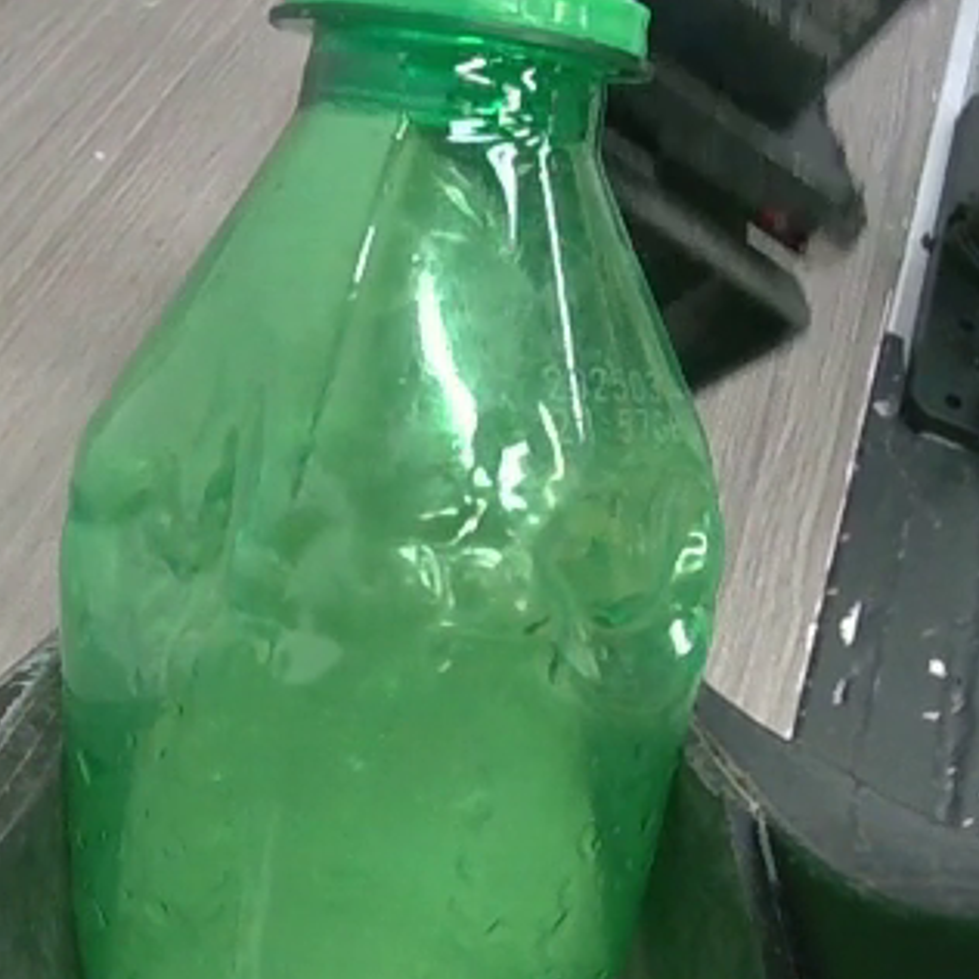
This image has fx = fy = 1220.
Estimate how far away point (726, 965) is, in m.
0.089
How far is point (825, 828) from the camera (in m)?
0.084
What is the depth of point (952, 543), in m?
0.396
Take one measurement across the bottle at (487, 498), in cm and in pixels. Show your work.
Real size ~ 5.6 cm
Edges: (69, 498), (717, 498)
Size in pixels = 717 - 69 = 648 px
